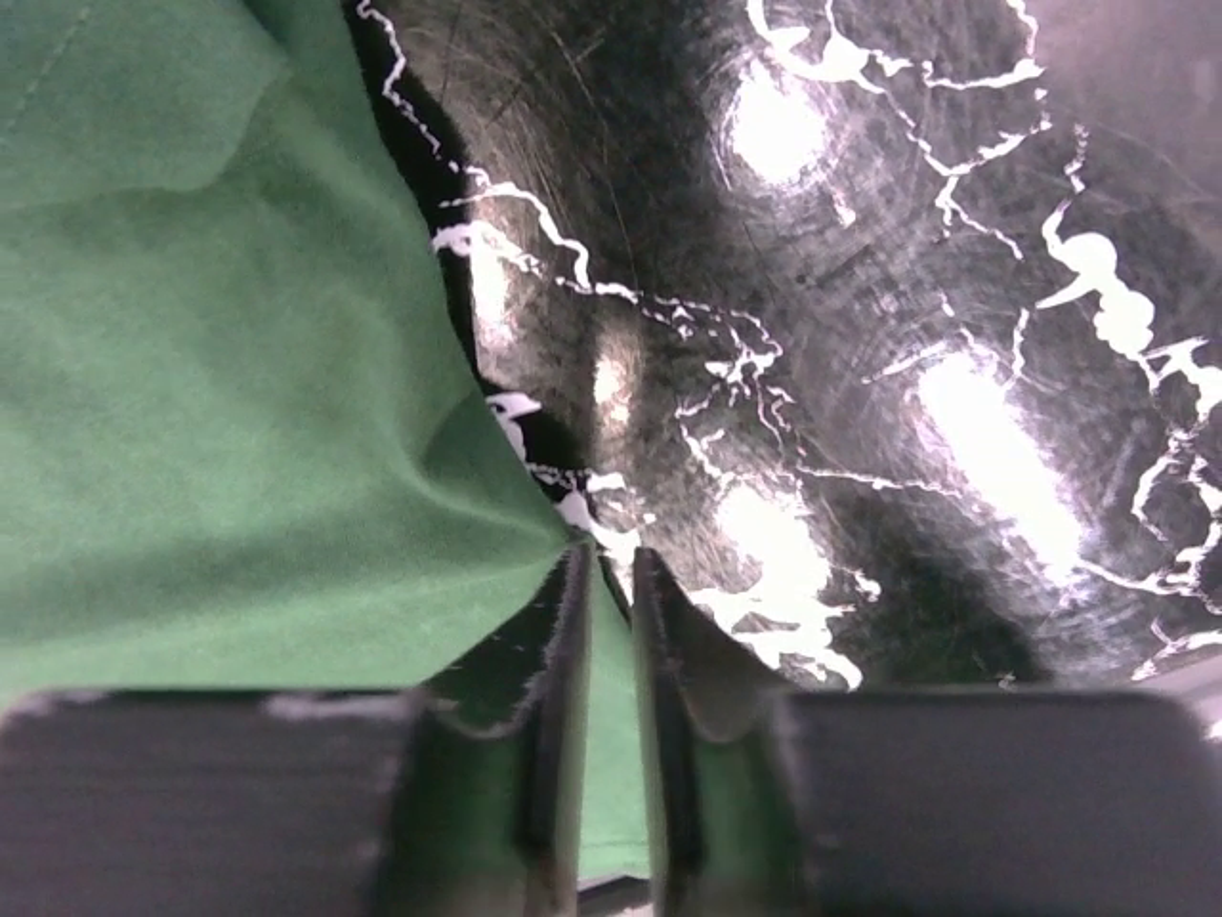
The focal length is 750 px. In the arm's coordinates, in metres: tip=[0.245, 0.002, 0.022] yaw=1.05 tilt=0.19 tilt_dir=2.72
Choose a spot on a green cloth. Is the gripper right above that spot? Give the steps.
Green cloth: at (264, 488)
Spot straight below the gripper: (611, 513)
Gap right in the image ≈ -0.069 m
Gap up in the image ≈ 0.012 m
Image right, in the arm's axes = (cos(yaw), sin(yaw)) = (cos(1.05), sin(1.05)) = (0.498, 0.867)
Image up, in the arm's axes = (-sin(yaw), cos(yaw)) = (-0.867, 0.498)
Move = gap right × image right + gap up × image up = -0.069 × (0.498, 0.867) + 0.012 × (-0.867, 0.498) = (-0.045, -0.054) m
New position = tip + move = (0.245, 0.002) + (-0.045, -0.054) = (0.200, -0.052) m
Distance to move = √((-0.045)² + (-0.054)²) = 0.070 m
Lined up (within 0.02 m)? 0.070 ≥ 0.02, so no
